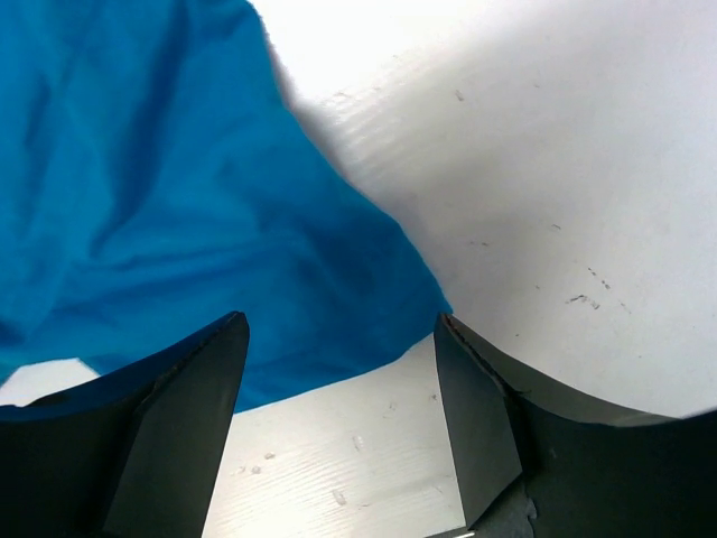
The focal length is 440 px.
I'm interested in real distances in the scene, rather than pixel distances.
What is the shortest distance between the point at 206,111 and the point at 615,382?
0.222 meters

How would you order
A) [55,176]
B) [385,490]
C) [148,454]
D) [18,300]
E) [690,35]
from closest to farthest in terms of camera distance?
1. [148,454]
2. [690,35]
3. [55,176]
4. [18,300]
5. [385,490]

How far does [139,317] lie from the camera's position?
204 millimetres

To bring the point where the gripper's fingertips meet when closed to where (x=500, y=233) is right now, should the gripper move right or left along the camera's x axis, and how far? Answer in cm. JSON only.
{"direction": "right", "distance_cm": 6.4}

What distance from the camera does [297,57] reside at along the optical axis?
152 millimetres

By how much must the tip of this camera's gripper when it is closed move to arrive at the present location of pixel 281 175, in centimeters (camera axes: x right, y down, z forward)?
(-2.4, -5.5, 2.1)

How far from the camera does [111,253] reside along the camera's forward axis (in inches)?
7.39

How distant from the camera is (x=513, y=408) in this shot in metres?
0.078

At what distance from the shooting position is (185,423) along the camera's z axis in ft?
0.322

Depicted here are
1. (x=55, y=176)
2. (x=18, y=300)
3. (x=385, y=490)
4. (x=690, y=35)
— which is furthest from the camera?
(x=385, y=490)

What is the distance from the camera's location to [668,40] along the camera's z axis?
0.481 feet

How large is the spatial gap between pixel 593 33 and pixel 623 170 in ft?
0.169

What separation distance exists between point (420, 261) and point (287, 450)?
0.444 ft

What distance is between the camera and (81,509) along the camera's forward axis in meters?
0.066

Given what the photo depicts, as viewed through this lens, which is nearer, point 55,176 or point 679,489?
point 679,489

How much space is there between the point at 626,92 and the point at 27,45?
210 mm

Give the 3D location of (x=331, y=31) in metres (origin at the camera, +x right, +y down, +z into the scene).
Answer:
(-0.009, -0.083, 0.148)

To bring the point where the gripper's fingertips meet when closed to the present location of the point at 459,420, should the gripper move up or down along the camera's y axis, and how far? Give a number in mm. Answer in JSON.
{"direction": "down", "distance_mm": 22}

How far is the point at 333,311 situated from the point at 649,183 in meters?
0.138

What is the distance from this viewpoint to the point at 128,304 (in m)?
0.201

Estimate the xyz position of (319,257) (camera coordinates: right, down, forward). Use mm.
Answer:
(-17, -8, 187)

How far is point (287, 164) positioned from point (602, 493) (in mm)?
145

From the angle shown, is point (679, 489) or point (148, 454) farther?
point (148, 454)

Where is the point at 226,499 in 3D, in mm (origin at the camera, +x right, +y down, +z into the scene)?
(-80, 136, 265)

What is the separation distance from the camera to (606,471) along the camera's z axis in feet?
0.169

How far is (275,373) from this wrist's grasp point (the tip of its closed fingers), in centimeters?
8.2

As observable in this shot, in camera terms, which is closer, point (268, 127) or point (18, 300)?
point (268, 127)
